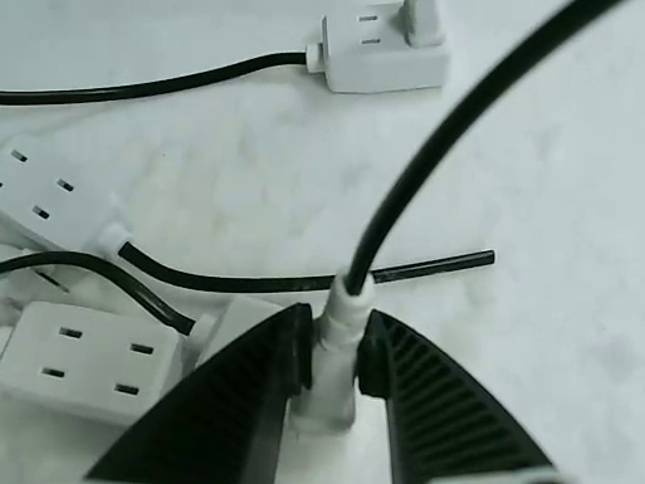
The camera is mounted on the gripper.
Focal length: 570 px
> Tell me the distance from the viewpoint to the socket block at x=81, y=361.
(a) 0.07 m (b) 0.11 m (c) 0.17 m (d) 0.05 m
(c)
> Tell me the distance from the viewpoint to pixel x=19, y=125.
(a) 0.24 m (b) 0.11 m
(a)
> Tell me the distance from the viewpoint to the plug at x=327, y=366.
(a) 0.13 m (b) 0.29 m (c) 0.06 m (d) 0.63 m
(a)
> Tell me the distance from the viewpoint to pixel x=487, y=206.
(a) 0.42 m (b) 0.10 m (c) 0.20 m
(c)
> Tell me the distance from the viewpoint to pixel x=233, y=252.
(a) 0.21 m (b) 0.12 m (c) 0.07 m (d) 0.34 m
(a)
